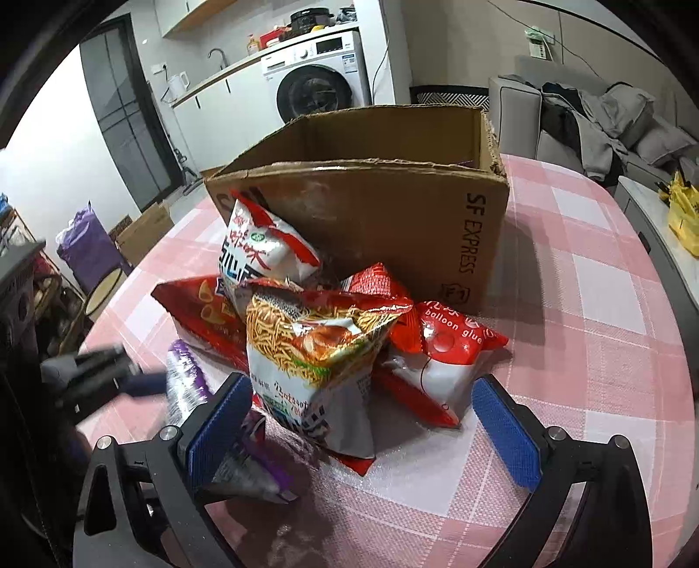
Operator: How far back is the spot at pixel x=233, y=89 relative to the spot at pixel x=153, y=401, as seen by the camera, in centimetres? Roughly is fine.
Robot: 129 cm
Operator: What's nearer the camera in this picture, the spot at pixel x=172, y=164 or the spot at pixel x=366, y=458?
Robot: The spot at pixel x=366, y=458
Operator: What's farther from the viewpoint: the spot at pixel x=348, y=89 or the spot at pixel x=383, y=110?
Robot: The spot at pixel x=348, y=89
